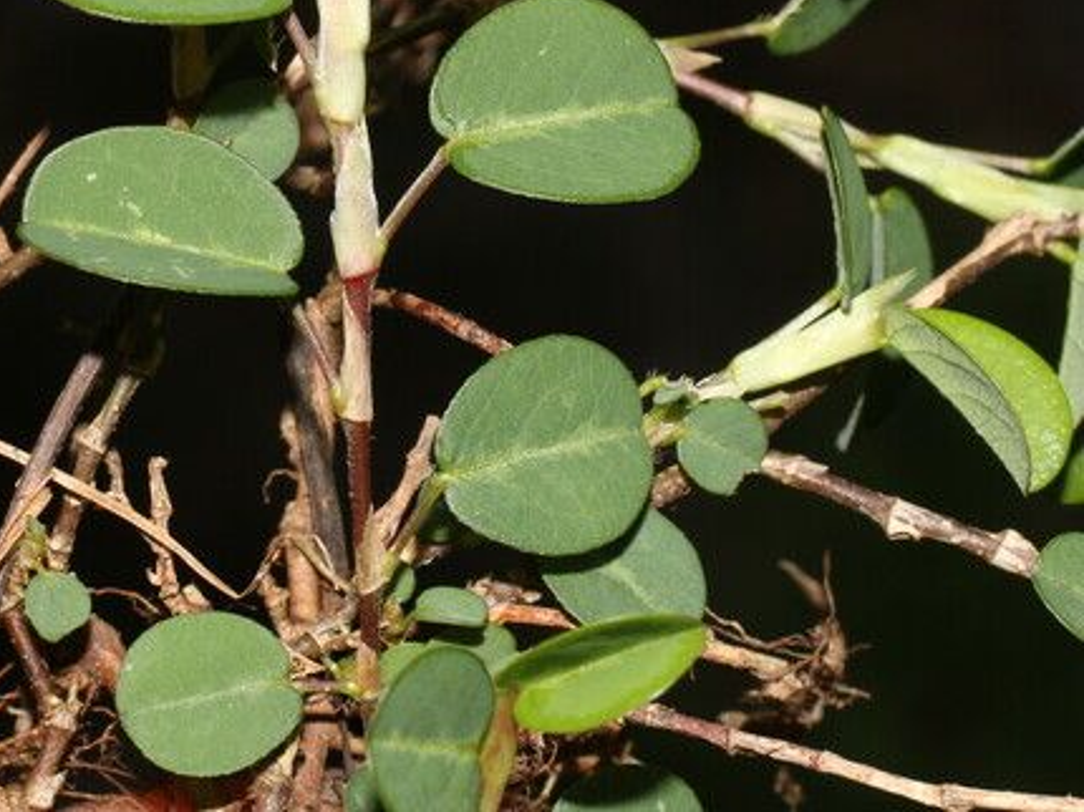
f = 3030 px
the dry brown stick at (x=903, y=515) camera distance: 15.8 centimetres
the dry brown stick at (x=903, y=515) real width: 0.2 centimetres
